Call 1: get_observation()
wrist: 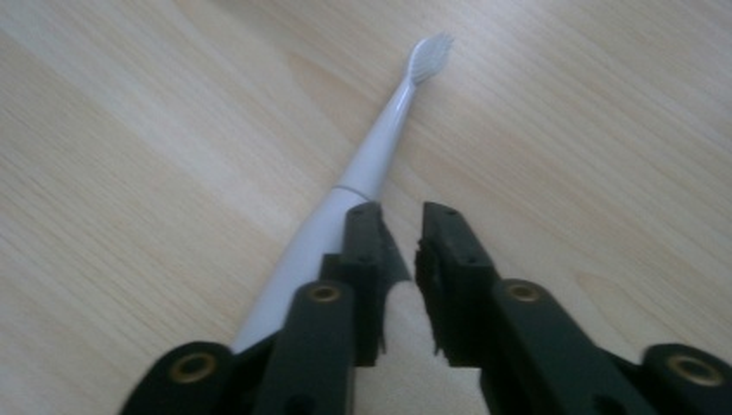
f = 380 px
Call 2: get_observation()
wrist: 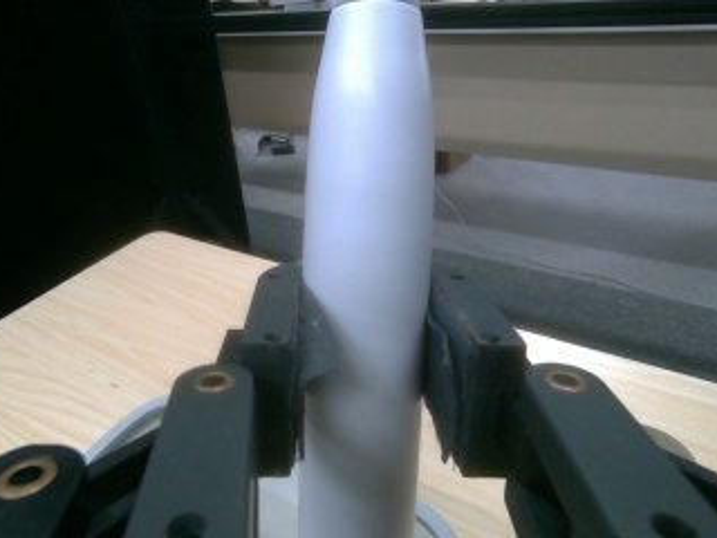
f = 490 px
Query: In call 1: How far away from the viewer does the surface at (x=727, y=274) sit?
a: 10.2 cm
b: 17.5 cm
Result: b
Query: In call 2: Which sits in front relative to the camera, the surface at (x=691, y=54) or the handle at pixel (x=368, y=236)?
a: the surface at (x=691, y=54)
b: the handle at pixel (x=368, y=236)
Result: b
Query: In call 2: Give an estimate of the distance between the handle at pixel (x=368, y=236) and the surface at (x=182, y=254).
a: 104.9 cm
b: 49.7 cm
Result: b
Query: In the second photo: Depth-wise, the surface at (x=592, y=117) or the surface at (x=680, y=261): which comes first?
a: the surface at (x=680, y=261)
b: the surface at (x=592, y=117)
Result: b
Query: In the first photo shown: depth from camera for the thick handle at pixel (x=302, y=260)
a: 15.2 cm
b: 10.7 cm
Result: b
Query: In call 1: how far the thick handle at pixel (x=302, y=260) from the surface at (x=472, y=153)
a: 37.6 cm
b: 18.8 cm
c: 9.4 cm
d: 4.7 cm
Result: c
